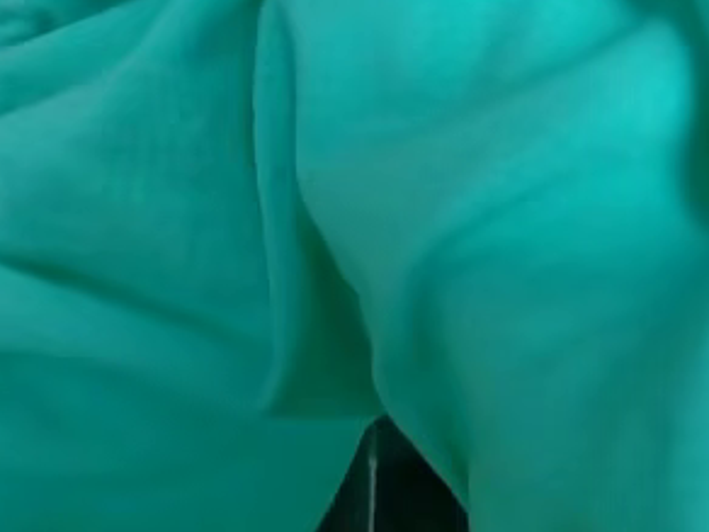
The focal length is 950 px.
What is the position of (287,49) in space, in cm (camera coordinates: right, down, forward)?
(-0.5, -1.8, 8.0)

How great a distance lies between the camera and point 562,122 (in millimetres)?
64

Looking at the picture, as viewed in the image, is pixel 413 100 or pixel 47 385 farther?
pixel 47 385

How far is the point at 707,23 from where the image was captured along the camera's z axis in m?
0.063

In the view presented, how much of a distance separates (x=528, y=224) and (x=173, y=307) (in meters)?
0.046

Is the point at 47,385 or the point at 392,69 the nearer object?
the point at 392,69

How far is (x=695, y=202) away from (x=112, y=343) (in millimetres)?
62

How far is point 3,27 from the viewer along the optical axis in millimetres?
102

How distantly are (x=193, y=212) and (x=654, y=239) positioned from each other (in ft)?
0.153

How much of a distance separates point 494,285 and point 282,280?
0.026 meters

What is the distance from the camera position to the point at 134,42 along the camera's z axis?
94 millimetres

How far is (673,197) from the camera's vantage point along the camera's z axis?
0.063 m

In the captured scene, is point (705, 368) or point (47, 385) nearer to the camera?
point (705, 368)

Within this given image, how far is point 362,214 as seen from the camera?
7.2 centimetres

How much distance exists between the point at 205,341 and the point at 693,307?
5.4 cm

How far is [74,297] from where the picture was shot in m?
0.100

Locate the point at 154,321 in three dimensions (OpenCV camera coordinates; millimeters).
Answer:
(-21, 6, 99)

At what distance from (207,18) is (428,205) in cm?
3.2

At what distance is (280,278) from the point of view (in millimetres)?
86

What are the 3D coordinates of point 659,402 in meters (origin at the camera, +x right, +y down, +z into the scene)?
(0.019, 0.008, 0.057)

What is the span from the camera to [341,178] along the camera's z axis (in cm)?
7.4
